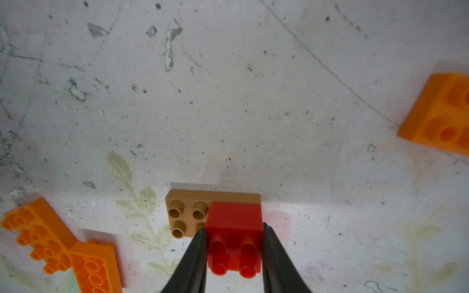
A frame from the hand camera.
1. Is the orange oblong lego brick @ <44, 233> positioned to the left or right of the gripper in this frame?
Left
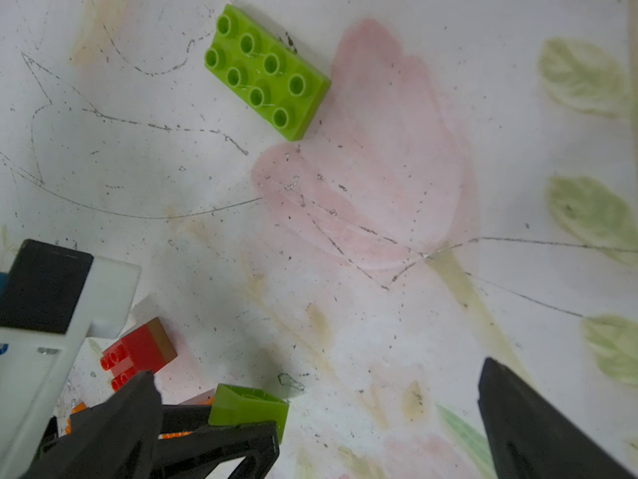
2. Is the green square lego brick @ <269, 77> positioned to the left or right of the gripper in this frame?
Left
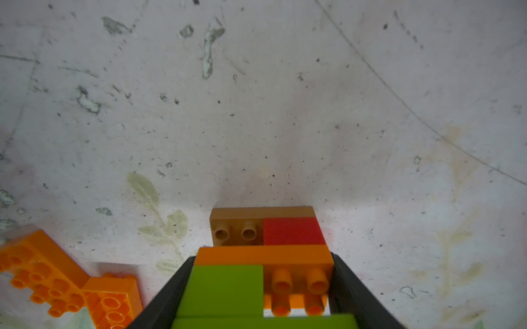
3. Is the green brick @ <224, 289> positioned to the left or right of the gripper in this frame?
Left
